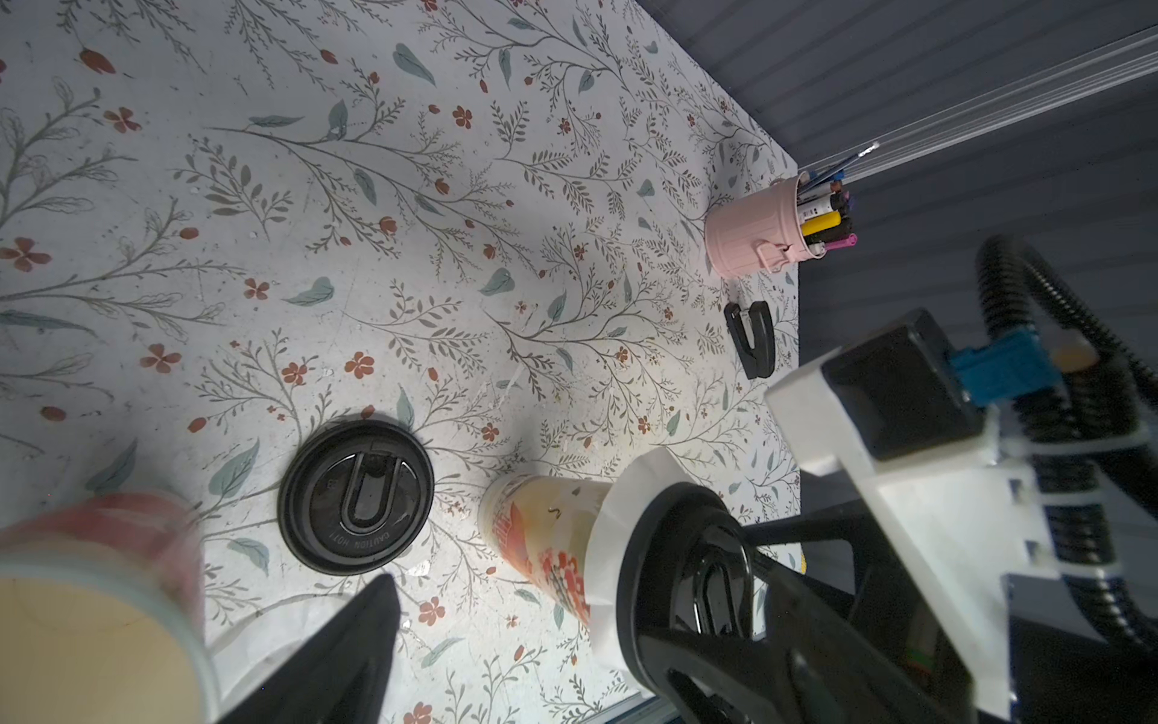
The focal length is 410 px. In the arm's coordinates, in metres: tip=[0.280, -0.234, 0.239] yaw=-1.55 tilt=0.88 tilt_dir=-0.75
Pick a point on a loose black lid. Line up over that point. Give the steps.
Loose black lid: at (355, 495)
Spot straight below the gripper: (363, 482)
Error right in the picture ≈ -0.003 m
Error up in the picture ≈ -0.007 m
Picture right, in the arm's axes = (cos(yaw), sin(yaw)) = (cos(-1.55), sin(-1.55)) = (0.021, -1.000)
Picture up, in the arm's axes = (-sin(yaw), cos(yaw)) = (1.000, 0.021)
Move = error right × picture right + error up × picture up = -0.003 × (0.021, -1.000) + (-0.007) × (1.000, 0.021) = (-0.007, 0.003) m
Goal = tip + move = (0.280, -0.234) + (-0.007, 0.003) = (0.273, -0.231) m
Length of the move = √((-0.007)² + 0.003²) = 0.008 m
Lined up before moving (within 0.02 m)? 0.008 < 0.02, so yes
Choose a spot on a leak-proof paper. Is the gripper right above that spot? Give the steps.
Leak-proof paper: at (610, 551)
Spot straight below the gripper: (363, 482)
Error right in the picture ≈ 0.063 m
Error up in the picture ≈ -0.015 m
Picture right, in the arm's axes = (cos(yaw), sin(yaw)) = (cos(-1.55), sin(-1.55)) = (0.021, -1.000)
Picture up, in the arm's axes = (-sin(yaw), cos(yaw)) = (1.000, 0.021)
Move = error right × picture right + error up × picture up = 0.063 × (0.021, -1.000) + (-0.015) × (1.000, 0.021) = (-0.014, -0.063) m
Goal = tip + move = (0.280, -0.234) + (-0.014, -0.063) = (0.266, -0.297) m
Length of the move = √((-0.014)² + (-0.063)²) = 0.065 m
Lined up (within 0.02 m)? 0.065 ≥ 0.02, so no
